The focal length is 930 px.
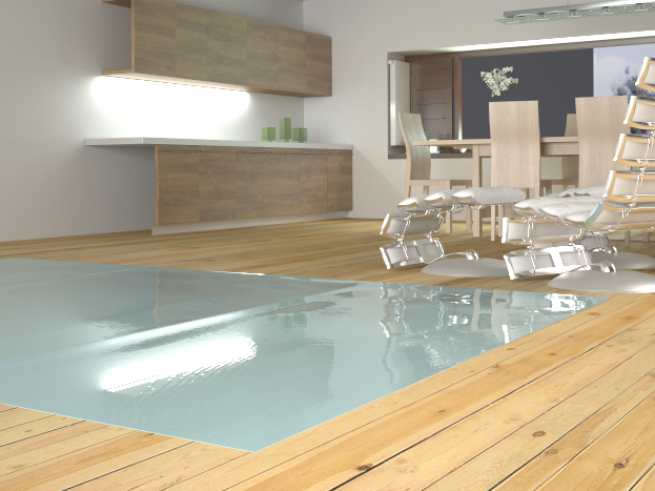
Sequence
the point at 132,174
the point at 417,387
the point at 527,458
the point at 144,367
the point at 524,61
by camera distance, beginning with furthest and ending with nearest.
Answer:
the point at 524,61 > the point at 132,174 > the point at 144,367 > the point at 417,387 > the point at 527,458

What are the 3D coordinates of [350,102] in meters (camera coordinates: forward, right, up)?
(10.14, 0.25, 1.57)

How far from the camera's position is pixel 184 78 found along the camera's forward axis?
819 cm

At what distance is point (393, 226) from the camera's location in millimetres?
4846

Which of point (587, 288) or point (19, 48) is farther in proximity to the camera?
point (19, 48)

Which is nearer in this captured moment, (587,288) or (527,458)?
(527,458)

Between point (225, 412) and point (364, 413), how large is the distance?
0.99ft

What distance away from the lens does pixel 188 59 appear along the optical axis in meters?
8.23

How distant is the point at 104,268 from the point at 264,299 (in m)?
1.57

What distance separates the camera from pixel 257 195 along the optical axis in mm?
8743

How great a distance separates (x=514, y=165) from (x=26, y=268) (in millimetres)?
3503

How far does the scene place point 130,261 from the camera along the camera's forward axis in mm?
5497

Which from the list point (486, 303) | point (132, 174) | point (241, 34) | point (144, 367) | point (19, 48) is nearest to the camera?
point (144, 367)

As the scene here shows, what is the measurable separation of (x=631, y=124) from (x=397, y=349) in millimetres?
1615

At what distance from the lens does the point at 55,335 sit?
3033 mm

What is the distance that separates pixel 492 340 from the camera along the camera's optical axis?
2.89 m

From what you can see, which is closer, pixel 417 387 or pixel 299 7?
pixel 417 387

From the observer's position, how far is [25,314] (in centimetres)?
348

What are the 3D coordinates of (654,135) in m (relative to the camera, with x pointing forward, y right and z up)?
(3.83, 1.36, 0.46)

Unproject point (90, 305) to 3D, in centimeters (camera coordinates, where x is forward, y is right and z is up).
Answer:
(371, -93, -23)

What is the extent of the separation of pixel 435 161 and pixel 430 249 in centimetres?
465

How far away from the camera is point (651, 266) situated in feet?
16.1

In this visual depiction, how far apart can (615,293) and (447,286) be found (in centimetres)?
73
